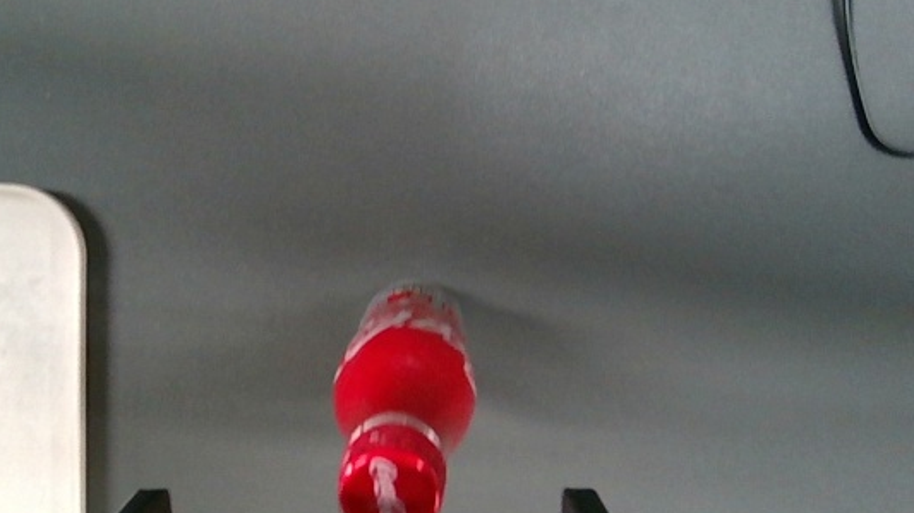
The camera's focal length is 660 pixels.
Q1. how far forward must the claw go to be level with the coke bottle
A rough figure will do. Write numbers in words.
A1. five centimetres

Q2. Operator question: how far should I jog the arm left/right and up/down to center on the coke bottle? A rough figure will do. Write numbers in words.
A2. right one centimetre, then up one centimetre

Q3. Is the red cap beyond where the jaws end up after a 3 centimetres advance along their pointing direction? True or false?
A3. false

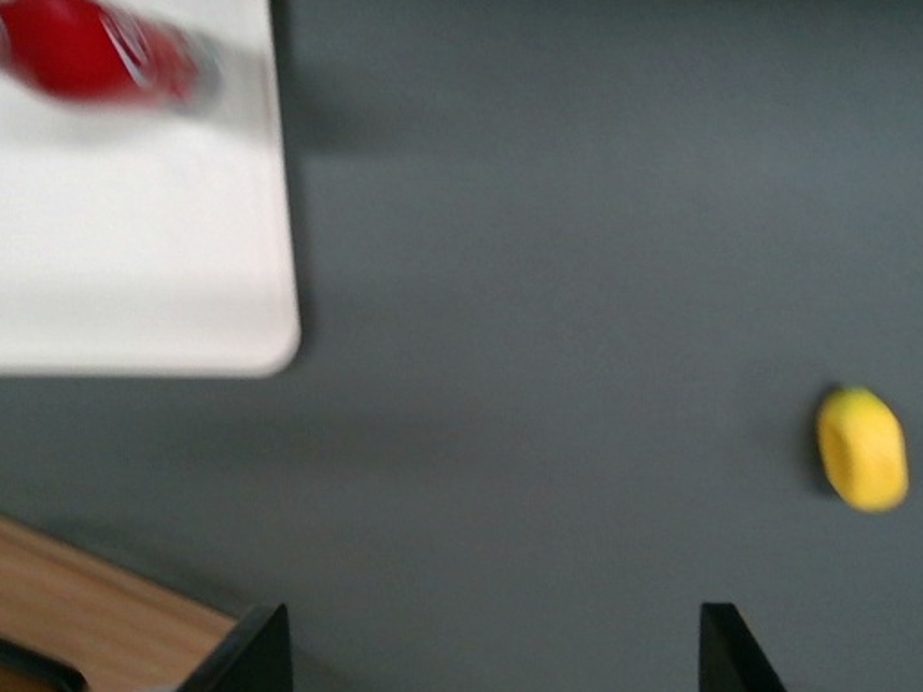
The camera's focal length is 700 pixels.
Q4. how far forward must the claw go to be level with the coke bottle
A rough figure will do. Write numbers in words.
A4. sixteen centimetres

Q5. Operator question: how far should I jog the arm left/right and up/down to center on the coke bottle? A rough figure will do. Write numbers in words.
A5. left eighteen centimetres, then up eighteen centimetres

